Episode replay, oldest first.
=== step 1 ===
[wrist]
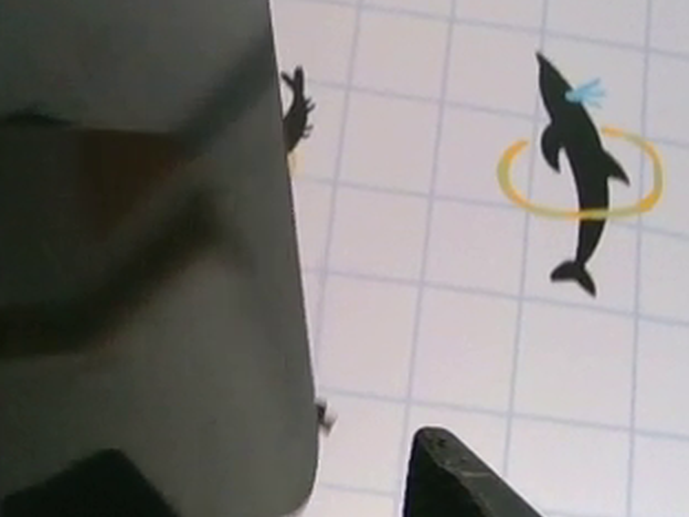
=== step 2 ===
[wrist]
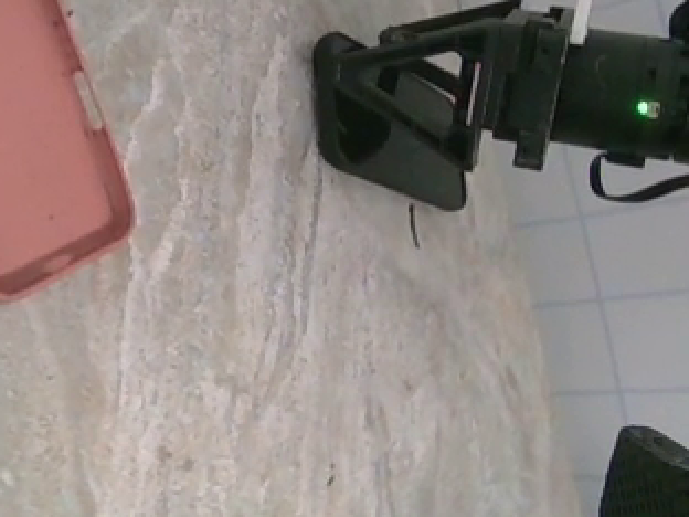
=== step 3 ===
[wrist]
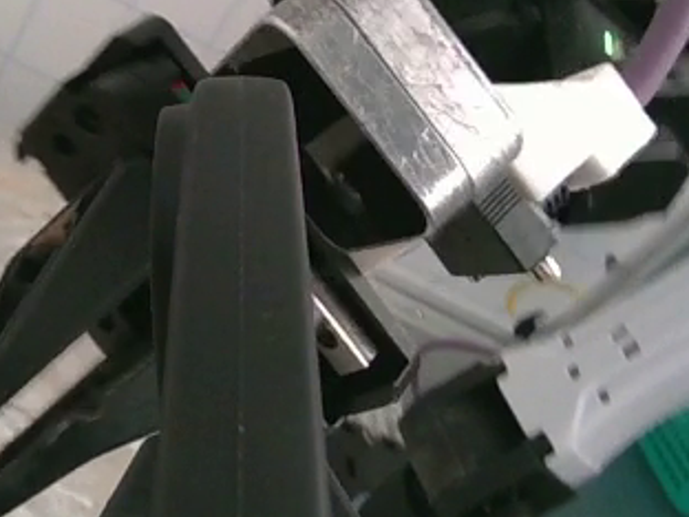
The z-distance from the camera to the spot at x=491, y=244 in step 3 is 5.7 in.
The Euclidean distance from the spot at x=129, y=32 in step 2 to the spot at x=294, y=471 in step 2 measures 7.8 in.
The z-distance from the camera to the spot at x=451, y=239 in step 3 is 5.9 in.
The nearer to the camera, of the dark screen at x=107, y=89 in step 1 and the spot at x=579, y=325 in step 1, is the dark screen at x=107, y=89 in step 1.
